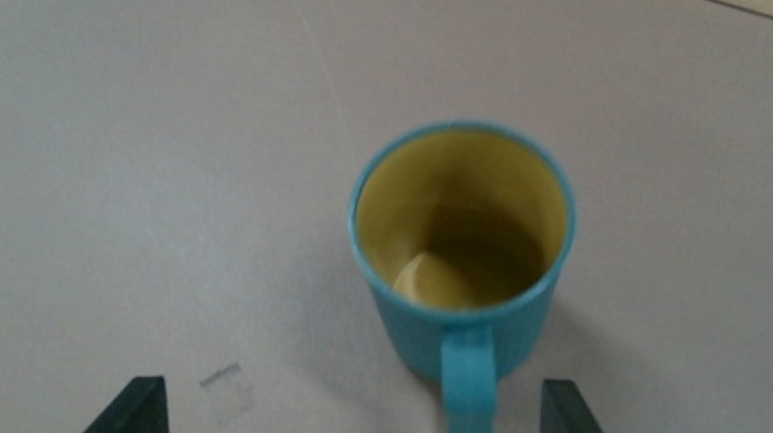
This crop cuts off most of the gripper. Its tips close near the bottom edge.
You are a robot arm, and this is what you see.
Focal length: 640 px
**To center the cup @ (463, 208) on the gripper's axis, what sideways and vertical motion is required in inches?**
right: 1.7 in; up: 1.4 in

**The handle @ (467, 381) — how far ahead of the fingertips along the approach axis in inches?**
approximately 1.8 in

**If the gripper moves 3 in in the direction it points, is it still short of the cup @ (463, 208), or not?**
yep

